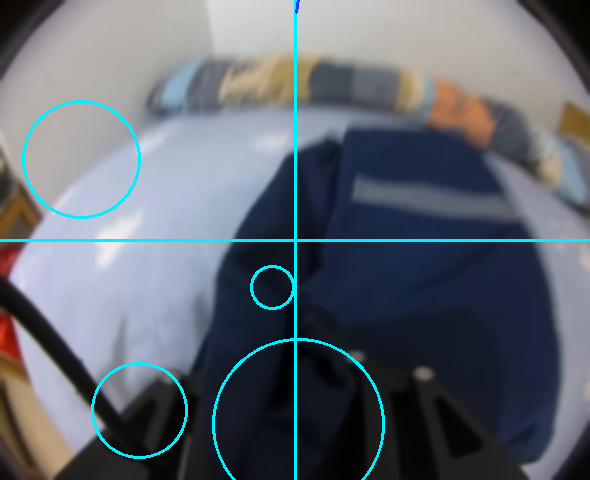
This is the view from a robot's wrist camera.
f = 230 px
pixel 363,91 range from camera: 41.9 centimetres
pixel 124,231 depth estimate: 23.8 centimetres
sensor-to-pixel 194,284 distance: 17.9 centimetres
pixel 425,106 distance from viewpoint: 38.4 centimetres
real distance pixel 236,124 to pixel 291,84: 19.4 centimetres
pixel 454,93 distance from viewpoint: 34.8 centimetres
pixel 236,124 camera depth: 44.7 centimetres
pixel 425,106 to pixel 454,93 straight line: 11.4 centimetres
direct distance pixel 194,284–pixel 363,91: 54.5 centimetres
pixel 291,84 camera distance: 47.2 centimetres
